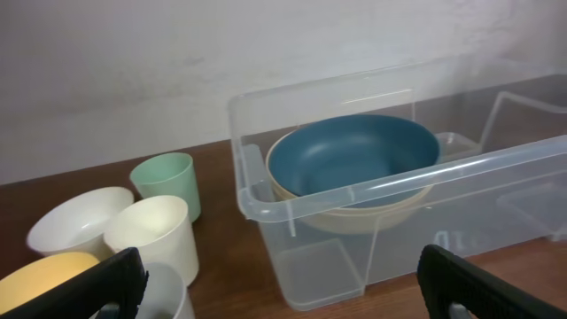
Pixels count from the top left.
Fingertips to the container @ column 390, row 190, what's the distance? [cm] 12.6 centimetres
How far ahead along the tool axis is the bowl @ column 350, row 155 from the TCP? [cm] 31.9 centimetres
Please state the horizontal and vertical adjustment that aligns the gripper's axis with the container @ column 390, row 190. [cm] right: 7.3 centimetres; down: 3.3 centimetres
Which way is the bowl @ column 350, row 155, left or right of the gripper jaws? right
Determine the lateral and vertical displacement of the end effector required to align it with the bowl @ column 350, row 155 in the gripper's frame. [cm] right: 9.8 centimetres; down: 11.1 centimetres
